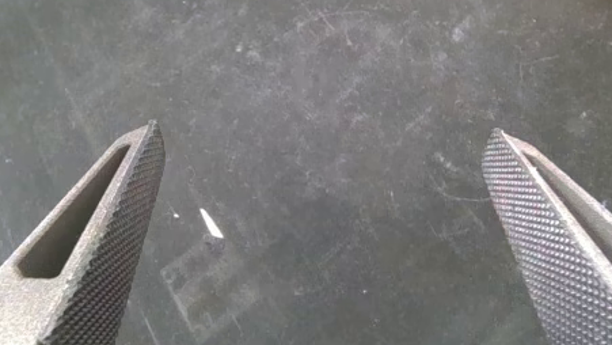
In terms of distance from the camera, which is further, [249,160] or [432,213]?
[249,160]

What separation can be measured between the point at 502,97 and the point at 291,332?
0.167 m

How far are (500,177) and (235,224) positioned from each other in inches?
6.59

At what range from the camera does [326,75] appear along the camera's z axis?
0.266 meters

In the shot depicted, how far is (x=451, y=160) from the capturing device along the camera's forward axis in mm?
234

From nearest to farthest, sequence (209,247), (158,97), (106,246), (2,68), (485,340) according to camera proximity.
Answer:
1. (106,246)
2. (485,340)
3. (209,247)
4. (158,97)
5. (2,68)

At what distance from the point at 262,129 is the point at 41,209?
0.165 m

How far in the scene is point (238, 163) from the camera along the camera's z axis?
0.873 ft

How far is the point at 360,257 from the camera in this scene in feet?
0.765

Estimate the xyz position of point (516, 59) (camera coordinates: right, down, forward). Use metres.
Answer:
(0.113, -0.061, 0.238)

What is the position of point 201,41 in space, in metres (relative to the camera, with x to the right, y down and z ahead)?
(-0.072, -0.090, 0.297)

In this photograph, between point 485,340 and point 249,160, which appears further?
point 249,160

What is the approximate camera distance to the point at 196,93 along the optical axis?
11.31 inches

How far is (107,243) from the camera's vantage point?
8.3cm

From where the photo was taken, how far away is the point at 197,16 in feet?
0.996

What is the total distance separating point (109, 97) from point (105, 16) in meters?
0.070

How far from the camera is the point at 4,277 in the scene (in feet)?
0.240

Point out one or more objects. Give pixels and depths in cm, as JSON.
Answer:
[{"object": "bare table", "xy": [320, 64], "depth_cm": 26.8}]
